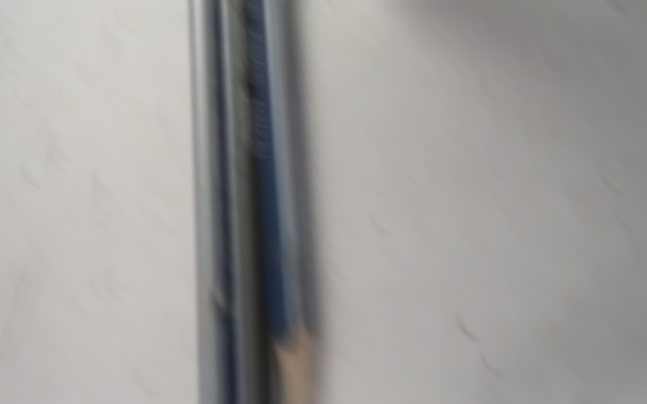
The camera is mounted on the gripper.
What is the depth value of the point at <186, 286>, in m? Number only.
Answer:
0.117
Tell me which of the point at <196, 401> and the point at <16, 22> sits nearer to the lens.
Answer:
point at <196, 401>
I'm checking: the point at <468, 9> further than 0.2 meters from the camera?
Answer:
no
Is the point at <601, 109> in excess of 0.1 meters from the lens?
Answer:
no
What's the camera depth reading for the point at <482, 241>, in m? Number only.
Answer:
0.092
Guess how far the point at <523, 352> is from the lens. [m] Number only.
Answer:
0.088
